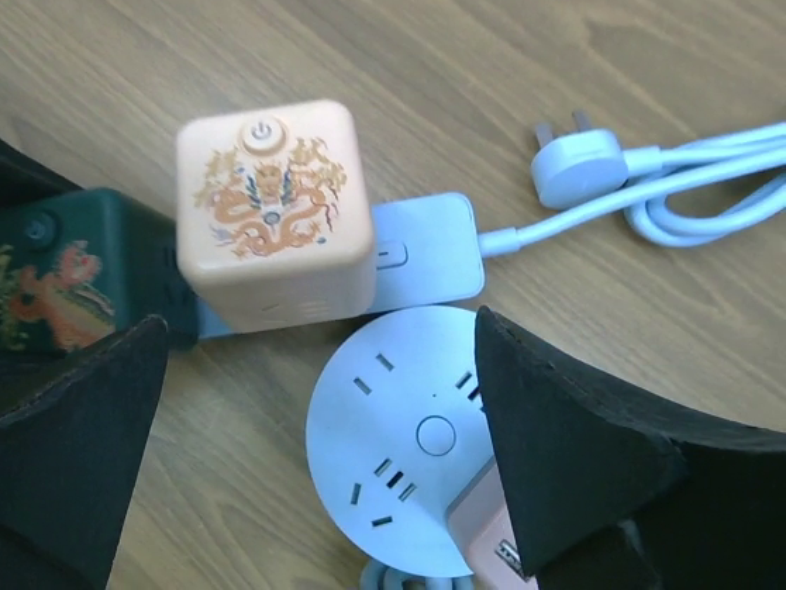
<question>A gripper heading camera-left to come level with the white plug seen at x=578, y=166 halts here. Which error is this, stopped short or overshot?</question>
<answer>overshot</answer>
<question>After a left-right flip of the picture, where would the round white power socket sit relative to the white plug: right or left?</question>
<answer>right</answer>
